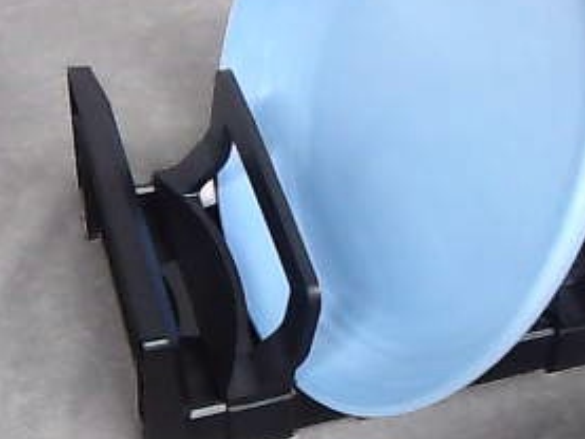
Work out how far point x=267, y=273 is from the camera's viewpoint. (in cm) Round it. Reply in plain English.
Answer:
The estimated depth of point x=267, y=273 from the camera is 37 cm.
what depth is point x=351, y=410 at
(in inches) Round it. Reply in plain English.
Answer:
Point x=351, y=410 sits 12 in from the camera.
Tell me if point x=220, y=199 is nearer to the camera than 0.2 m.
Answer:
No
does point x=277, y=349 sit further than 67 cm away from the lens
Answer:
No
